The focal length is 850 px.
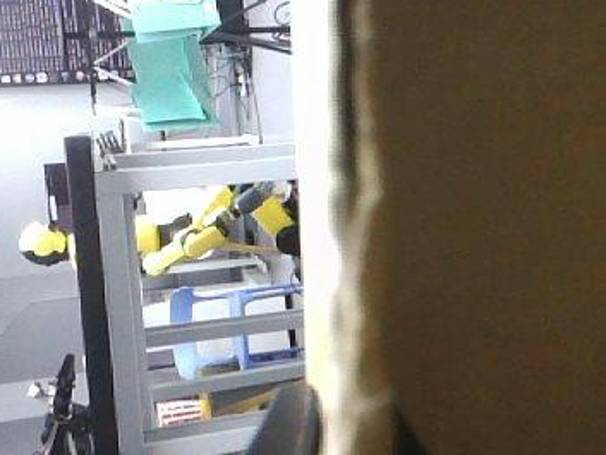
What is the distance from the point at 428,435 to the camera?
95 millimetres

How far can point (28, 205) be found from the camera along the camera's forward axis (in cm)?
467.1

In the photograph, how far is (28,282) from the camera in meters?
4.75

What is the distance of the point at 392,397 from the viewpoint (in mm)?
94

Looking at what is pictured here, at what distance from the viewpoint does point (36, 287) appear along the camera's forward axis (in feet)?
15.66

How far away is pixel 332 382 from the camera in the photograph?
0.10m

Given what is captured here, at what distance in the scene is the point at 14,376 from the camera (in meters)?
4.84

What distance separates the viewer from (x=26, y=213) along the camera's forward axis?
15.342ft

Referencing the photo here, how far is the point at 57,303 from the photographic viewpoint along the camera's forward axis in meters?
4.82
